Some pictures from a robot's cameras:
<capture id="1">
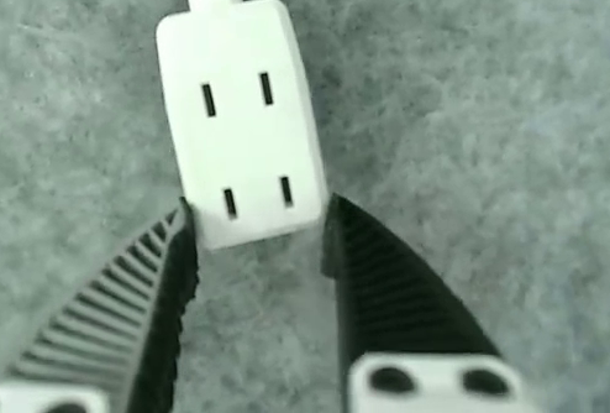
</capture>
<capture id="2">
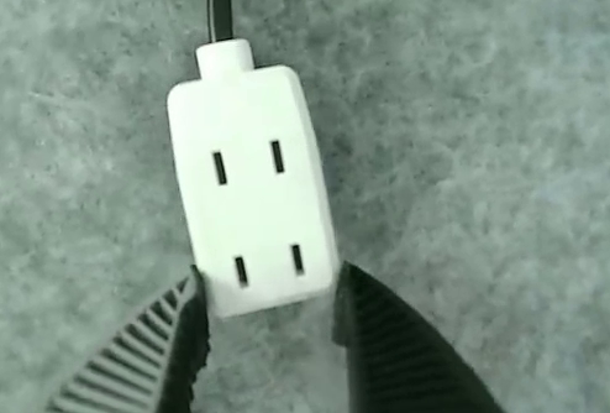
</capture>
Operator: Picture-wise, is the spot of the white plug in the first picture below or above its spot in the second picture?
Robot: above
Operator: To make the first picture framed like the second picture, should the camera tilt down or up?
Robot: up
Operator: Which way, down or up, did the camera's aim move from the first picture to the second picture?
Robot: up
